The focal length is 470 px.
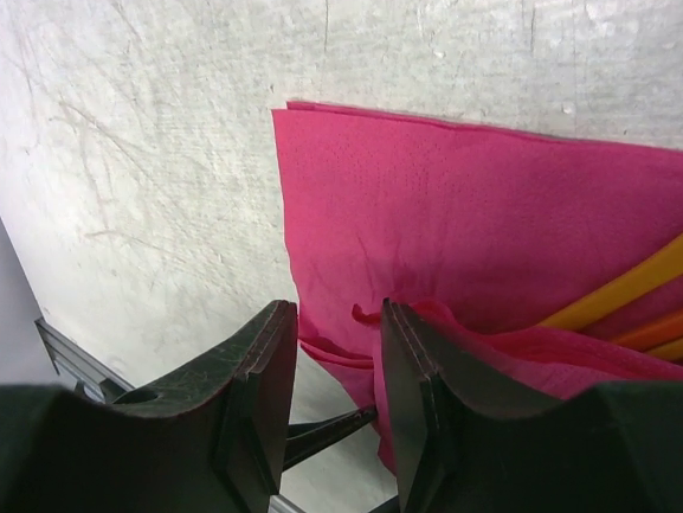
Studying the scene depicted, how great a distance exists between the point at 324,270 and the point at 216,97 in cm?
9.0

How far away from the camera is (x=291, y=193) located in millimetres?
188

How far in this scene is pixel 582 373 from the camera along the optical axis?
0.401ft

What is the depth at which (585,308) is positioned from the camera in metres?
0.13

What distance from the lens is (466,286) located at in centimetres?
15.4

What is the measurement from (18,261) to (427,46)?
0.65m

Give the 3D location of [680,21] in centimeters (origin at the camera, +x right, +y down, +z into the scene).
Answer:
(7.1, -4.9, 9.6)

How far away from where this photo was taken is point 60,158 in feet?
1.14

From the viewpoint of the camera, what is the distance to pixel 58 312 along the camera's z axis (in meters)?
0.54

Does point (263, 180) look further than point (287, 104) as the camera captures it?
Yes

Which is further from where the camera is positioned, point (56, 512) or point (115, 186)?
point (115, 186)

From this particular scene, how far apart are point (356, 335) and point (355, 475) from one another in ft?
0.33

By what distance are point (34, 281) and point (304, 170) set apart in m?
0.52

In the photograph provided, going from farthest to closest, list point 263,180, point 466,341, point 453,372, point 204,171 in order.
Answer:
point 204,171
point 263,180
point 466,341
point 453,372

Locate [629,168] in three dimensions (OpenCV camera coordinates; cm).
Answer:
(6.9, -2.1, 11.1)

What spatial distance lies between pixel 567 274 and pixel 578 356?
0.02m

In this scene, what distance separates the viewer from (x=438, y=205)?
15.0 centimetres

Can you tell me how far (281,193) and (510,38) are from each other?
112mm

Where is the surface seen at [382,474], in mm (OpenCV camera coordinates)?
(21, 109, 235)

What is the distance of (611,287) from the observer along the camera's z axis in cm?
12.2

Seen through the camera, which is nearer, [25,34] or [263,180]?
[263,180]

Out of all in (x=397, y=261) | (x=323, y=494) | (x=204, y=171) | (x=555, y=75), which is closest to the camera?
(x=555, y=75)

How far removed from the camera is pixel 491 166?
0.13m
